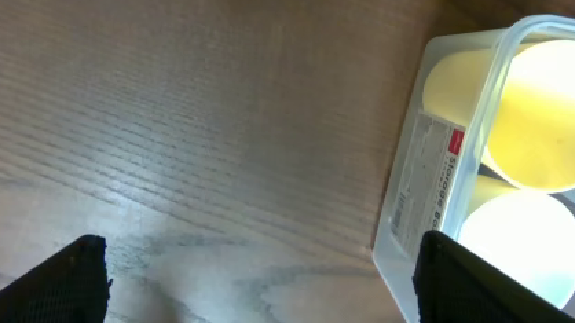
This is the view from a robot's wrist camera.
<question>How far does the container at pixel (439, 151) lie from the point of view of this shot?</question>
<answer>9.3 inches</answer>
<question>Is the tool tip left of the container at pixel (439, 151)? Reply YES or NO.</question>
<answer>YES</answer>
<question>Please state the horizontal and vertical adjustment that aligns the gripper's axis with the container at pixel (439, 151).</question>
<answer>right by 3.9 inches; down by 2.2 inches</answer>
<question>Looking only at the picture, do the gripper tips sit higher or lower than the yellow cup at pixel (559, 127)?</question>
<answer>lower</answer>
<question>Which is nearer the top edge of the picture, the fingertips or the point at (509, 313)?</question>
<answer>the fingertips</answer>
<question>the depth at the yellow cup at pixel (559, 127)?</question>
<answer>9.4 inches</answer>
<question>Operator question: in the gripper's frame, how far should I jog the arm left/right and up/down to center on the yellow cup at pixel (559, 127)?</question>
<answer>right by 6.5 inches; down by 1.8 inches</answer>
